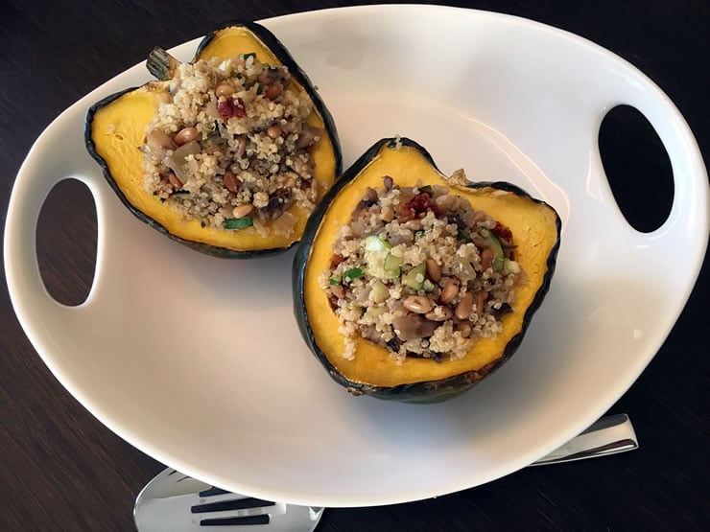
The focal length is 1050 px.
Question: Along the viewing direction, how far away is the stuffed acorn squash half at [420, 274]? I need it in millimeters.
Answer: about 481mm

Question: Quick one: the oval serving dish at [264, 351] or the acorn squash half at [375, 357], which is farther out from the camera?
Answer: the oval serving dish

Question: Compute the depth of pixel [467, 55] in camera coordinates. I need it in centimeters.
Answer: about 60.6cm

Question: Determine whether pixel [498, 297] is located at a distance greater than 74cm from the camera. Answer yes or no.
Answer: no

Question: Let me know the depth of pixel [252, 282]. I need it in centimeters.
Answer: about 58.5cm

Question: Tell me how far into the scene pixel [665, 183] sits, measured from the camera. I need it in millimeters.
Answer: about 607mm

